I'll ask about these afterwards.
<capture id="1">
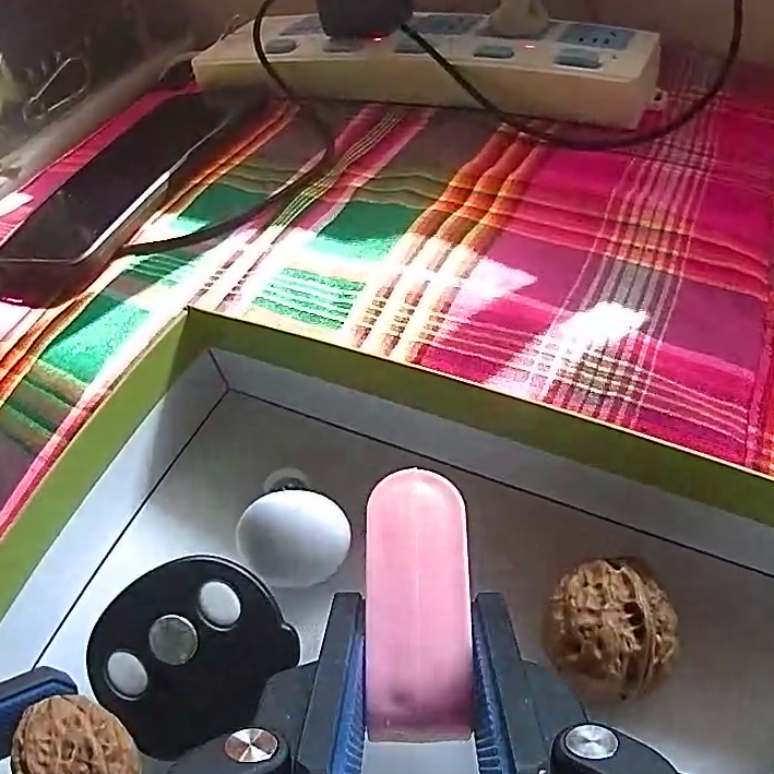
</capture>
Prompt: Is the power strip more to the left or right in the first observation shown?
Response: right

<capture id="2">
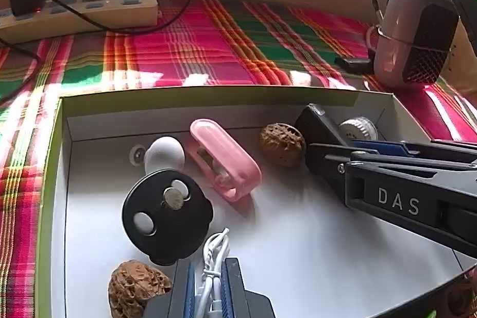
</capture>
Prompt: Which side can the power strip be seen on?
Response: left

